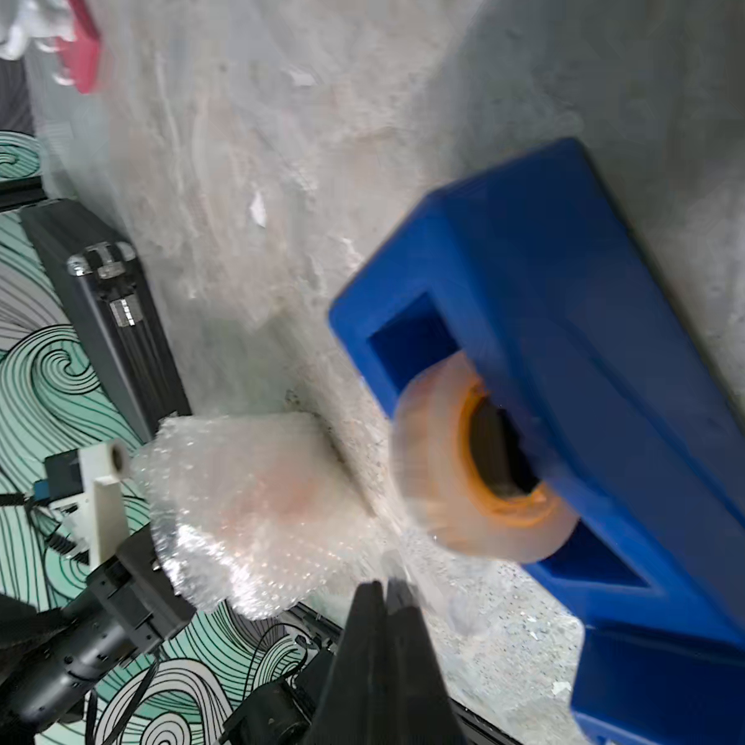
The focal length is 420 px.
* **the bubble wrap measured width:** 121 mm
